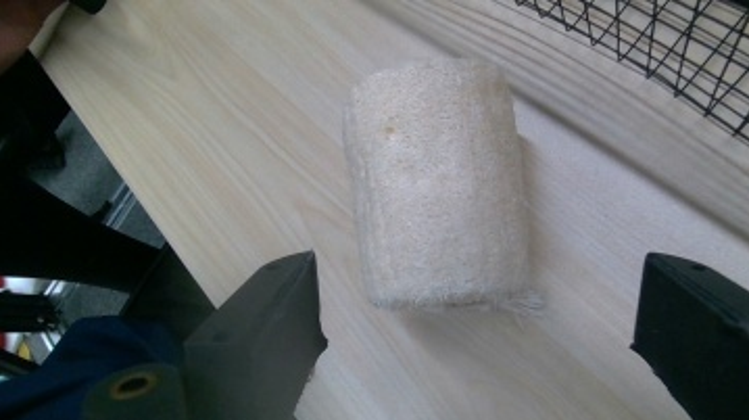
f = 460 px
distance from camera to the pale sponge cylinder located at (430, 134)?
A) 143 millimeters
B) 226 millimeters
A) 143 millimeters
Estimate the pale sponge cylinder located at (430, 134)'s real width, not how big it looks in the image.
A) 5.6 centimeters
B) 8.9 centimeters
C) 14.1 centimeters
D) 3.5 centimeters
A) 5.6 centimeters
